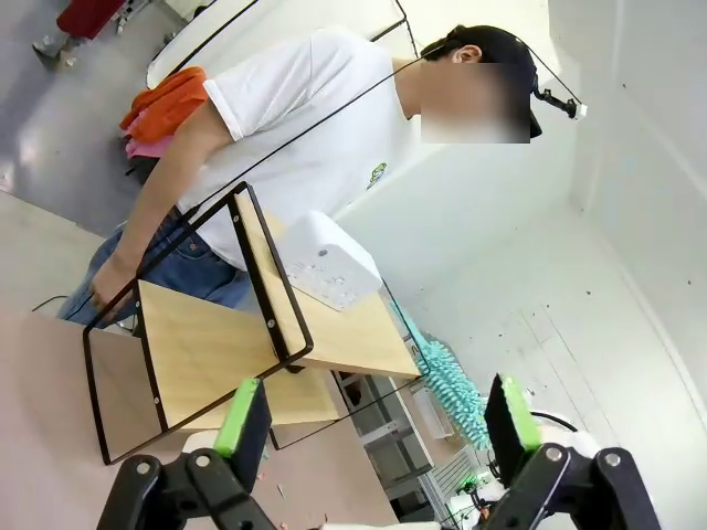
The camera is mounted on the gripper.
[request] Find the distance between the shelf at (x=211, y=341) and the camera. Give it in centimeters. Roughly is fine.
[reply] 54 cm
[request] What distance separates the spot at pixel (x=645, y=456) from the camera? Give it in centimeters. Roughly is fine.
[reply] 236 cm
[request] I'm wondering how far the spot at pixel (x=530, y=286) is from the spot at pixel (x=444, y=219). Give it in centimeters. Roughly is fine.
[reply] 107 cm
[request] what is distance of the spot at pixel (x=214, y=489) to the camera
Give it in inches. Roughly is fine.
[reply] 3 in
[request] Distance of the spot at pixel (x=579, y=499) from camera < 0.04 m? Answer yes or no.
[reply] no
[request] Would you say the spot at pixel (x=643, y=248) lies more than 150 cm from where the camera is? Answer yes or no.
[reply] yes
